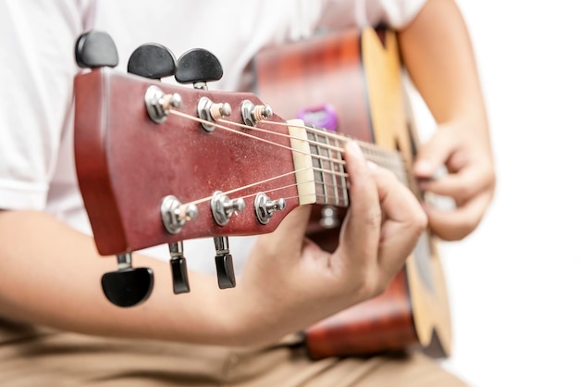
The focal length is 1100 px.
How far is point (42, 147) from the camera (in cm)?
77.9
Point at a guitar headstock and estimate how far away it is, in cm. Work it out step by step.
Location: (176, 163)
Edge pixels: (76, 137), (296, 194)
Span in the image = sqrt((296 - 76)^2 + (194 - 137)^2) = 227 px
Actual span ≈ 12.0 cm
Distance from the camera = focal length * actual span / span in the image = 1100 * 12.0 / 227 = 58.1 cm
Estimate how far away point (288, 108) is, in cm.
95.7
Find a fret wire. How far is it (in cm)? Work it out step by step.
Location: (333, 170)
Edge pixels: (326, 136), (338, 204)
Span in the image = sqrt((338 - 326)^2 + (204 - 136)^2) = 69 px
Actual span ≈ 4.7 cm
Distance from the camera = focal length * actual span / span in the image = 1100 * 4.7 / 69 = 74.9 cm
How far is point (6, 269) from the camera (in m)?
0.780
